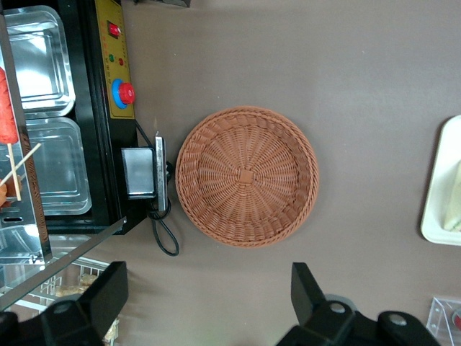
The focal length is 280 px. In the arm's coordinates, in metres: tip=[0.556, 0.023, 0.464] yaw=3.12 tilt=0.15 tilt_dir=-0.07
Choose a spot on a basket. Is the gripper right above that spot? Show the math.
Basket: at (246, 176)
Going straight down, the gripper lands at: (255, 168)
Error right in the picture ≈ -0.019 m
Error up in the picture ≈ -0.018 m
Picture right, in the arm's axes = (cos(yaw), sin(yaw)) = (cos(3.12), sin(3.12)) = (-1.000, 0.022)
Picture up, in the arm's axes = (-sin(yaw), cos(yaw)) = (-0.022, -1.000)
Move = error right × picture right + error up × picture up = -0.019 × (-1.000, 0.022) + (-0.018) × (-0.022, -1.000) = (0.019, 0.018) m
New position = tip + move = (0.556, 0.023) + (0.019, 0.018) = (0.575, 0.041) m
Distance to move = √(0.019² + 0.018²) = 0.026 m
Lined up (within 0.02 m)? 0.026 ≥ 0.02, so no
